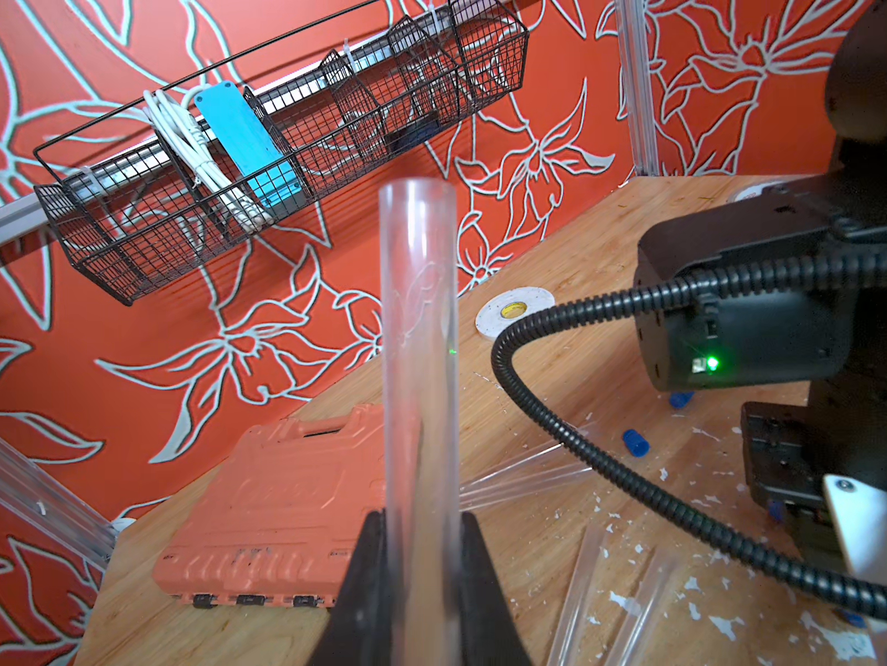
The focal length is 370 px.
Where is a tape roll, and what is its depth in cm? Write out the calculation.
Position in the image: (510, 306)
Endpoints: (477, 328), (544, 289)
Span in pixels = sqrt((544 - 477)^2 + (328 - 289)^2) = 78 px
Physical span ≈ 11.9 cm
Distance from the camera = focal length * physical span / span in pixels = 370 * 11.9 / 78 = 56.4 cm
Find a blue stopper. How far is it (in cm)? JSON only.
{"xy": [636, 442], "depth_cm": 32.7}
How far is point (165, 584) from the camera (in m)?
0.370
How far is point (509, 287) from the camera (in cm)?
65.4
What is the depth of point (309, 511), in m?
0.356
